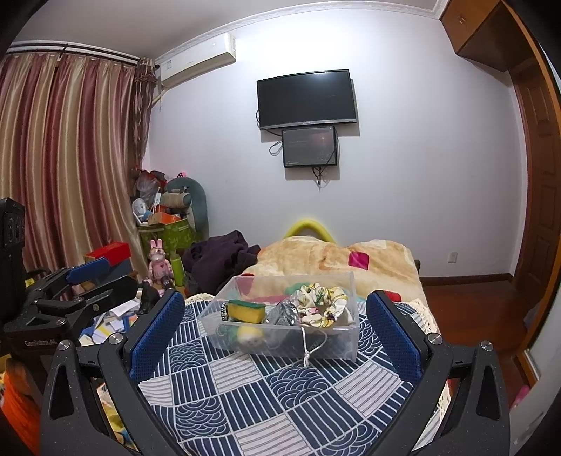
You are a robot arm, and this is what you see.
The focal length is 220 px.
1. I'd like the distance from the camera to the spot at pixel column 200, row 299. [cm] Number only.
54.4
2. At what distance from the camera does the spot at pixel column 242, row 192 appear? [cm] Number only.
176.6
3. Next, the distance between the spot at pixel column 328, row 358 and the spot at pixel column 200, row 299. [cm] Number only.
38.4
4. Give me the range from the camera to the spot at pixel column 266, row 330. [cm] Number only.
28.9
